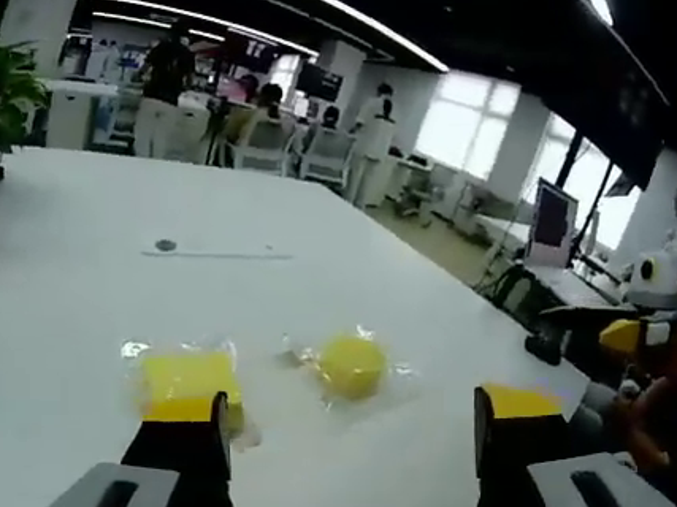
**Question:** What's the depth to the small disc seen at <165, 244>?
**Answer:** 0.520 metres

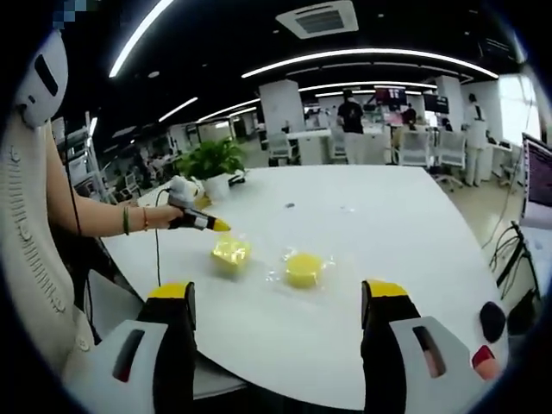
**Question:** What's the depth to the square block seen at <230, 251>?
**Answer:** 0.458 metres

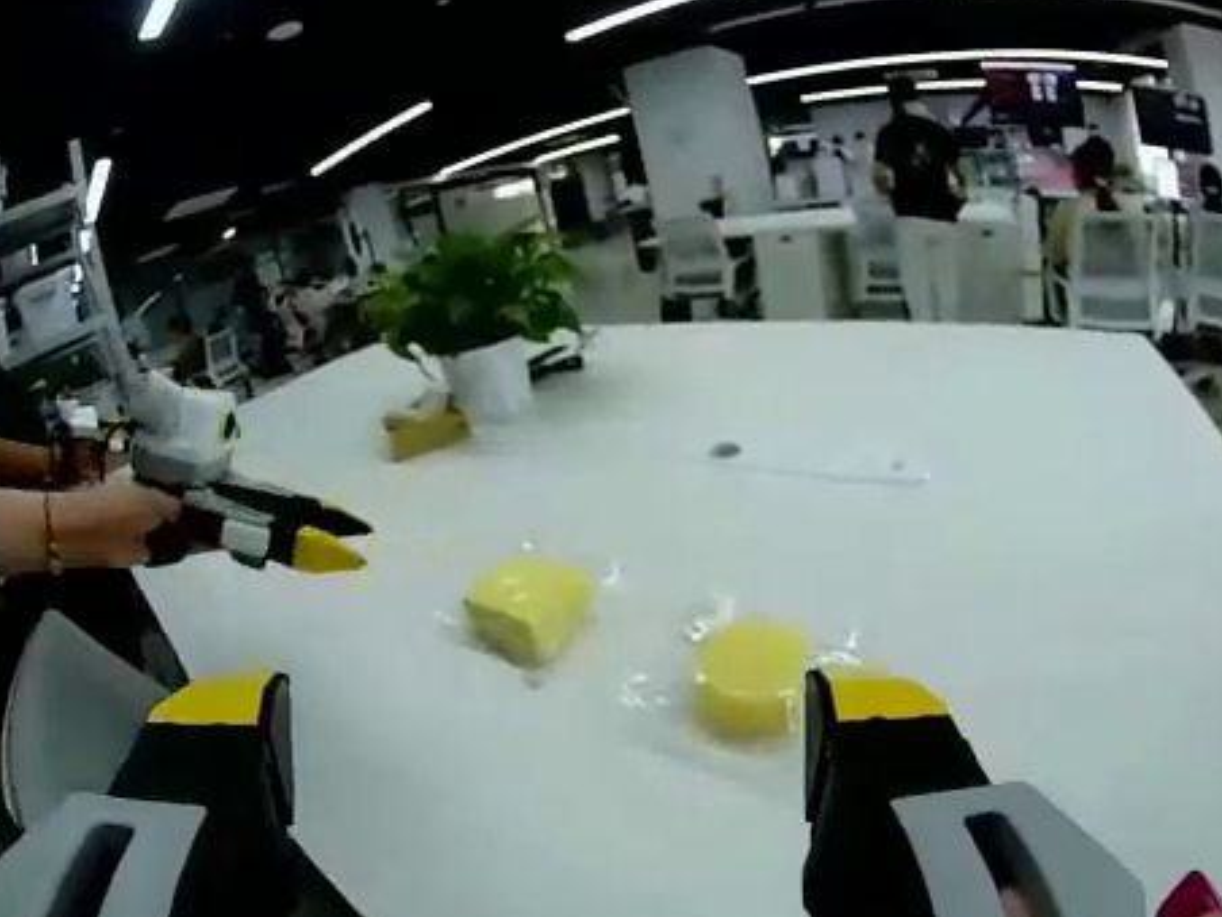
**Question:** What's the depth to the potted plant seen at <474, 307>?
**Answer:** 0.873 metres

